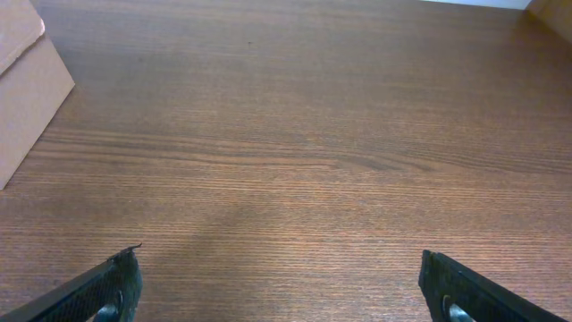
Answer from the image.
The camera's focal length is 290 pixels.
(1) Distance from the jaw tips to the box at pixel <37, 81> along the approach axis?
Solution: 184 mm
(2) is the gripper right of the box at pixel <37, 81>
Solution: Yes
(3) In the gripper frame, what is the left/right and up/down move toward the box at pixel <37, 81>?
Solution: 218 mm to the left, 29 mm up
